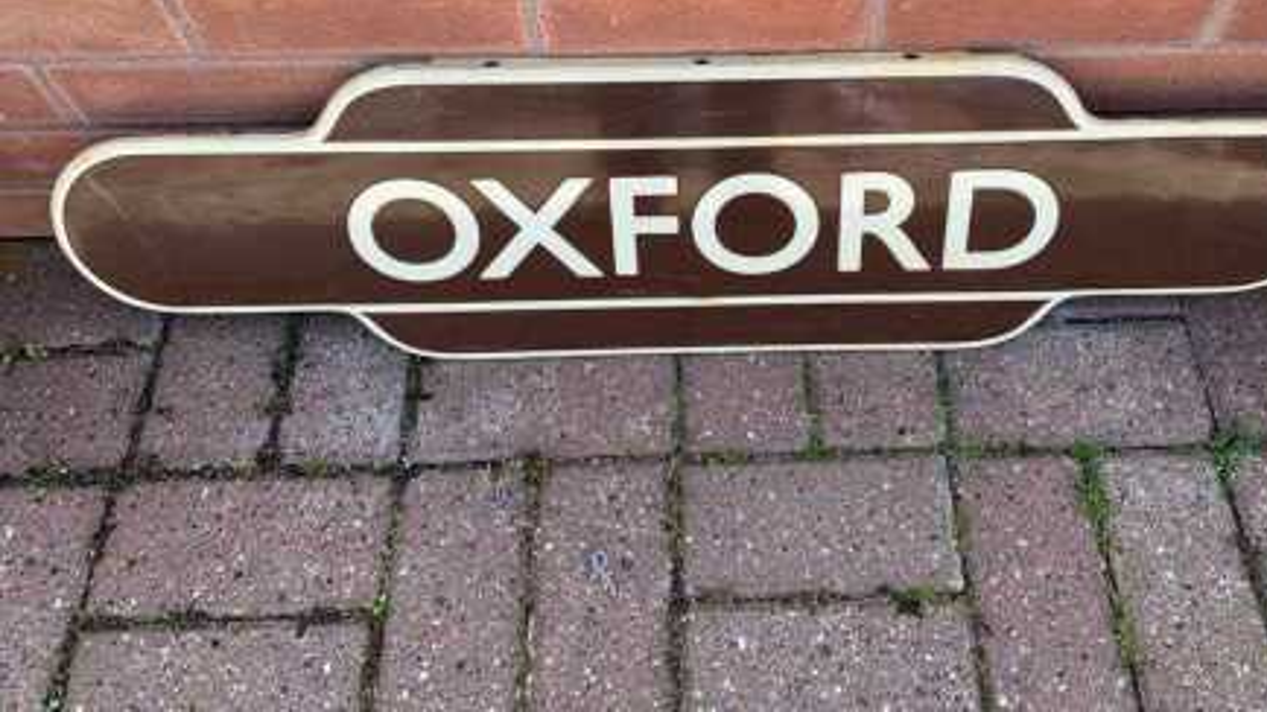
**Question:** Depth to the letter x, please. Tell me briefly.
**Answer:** Looks like 1.25 m.

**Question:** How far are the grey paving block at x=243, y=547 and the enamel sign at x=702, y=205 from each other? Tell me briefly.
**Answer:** Looks like 0.38 m.

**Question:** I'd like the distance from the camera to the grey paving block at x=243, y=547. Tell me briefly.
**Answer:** About 1.25 m from the camera.

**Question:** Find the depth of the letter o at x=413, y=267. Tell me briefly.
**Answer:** Estimated at 1.27 m.

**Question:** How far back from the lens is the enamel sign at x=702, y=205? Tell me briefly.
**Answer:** Close to 1.25 m.

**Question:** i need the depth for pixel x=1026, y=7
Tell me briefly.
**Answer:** Pixel x=1026, y=7 sits about 1.20 m away.

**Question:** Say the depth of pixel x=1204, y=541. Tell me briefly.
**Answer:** Somewhere near 1.25 m.

